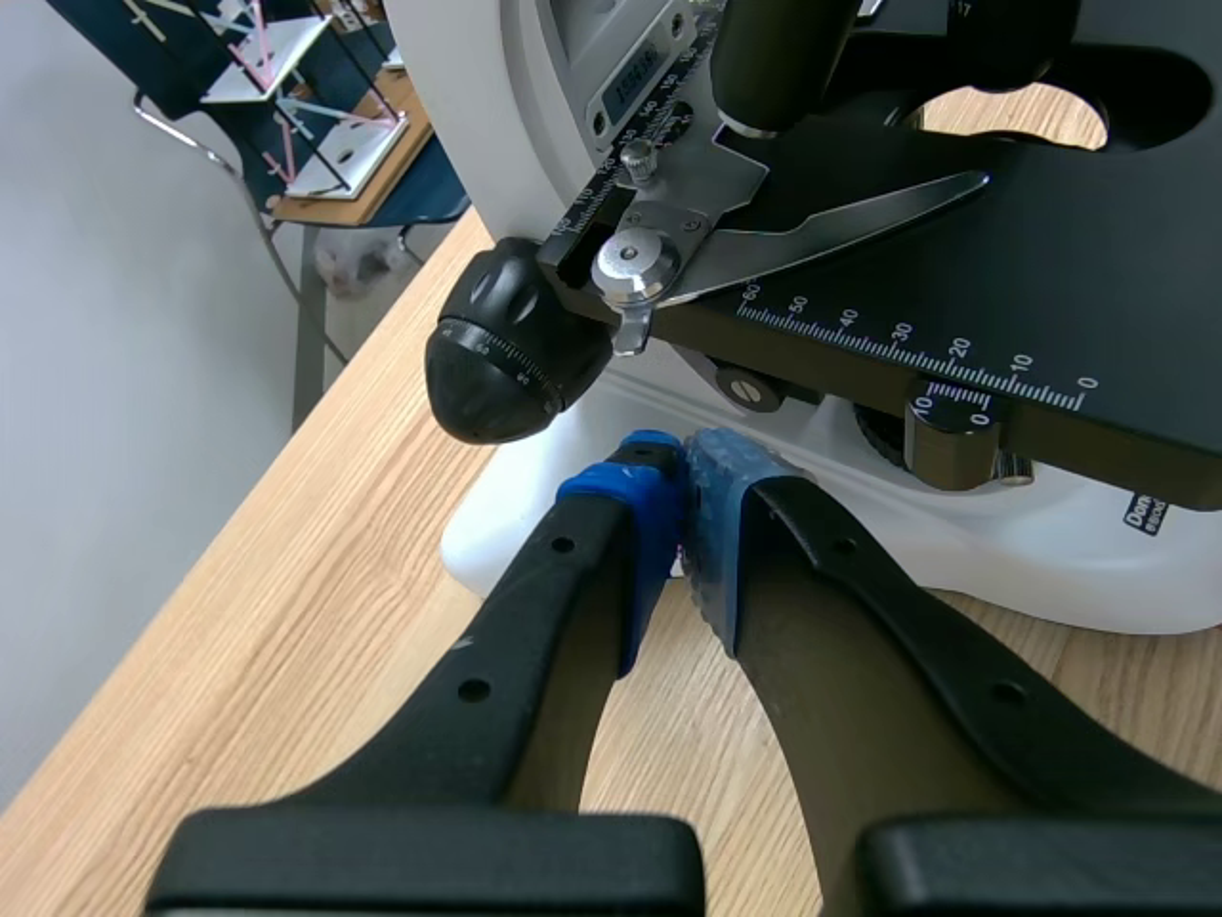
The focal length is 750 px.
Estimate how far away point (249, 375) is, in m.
1.304
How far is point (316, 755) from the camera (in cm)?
33.4
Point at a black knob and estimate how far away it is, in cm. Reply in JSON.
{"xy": [510, 358], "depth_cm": 21.8}
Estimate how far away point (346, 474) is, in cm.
40.8
